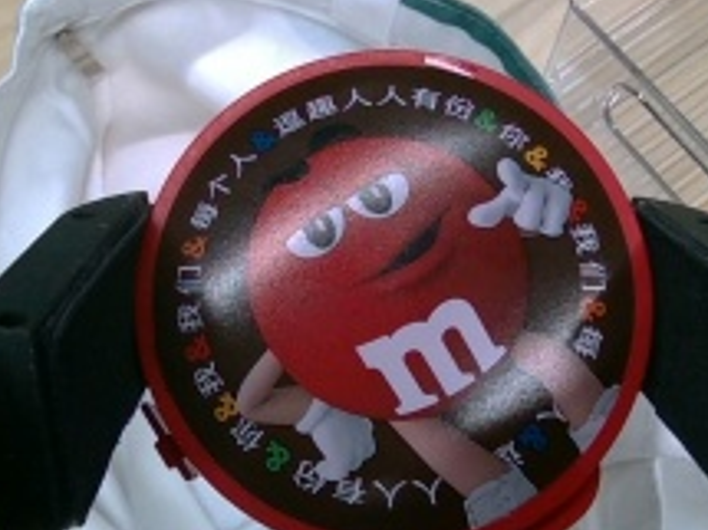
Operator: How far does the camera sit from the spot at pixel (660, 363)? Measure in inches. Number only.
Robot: 4
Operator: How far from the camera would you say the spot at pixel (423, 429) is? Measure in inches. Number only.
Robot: 3
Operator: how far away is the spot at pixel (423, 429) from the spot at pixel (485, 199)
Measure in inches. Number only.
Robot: 1
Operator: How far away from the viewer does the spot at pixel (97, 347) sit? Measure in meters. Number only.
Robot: 0.08
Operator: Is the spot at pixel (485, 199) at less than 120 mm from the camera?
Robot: Yes.
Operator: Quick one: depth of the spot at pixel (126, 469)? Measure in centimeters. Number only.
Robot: 28
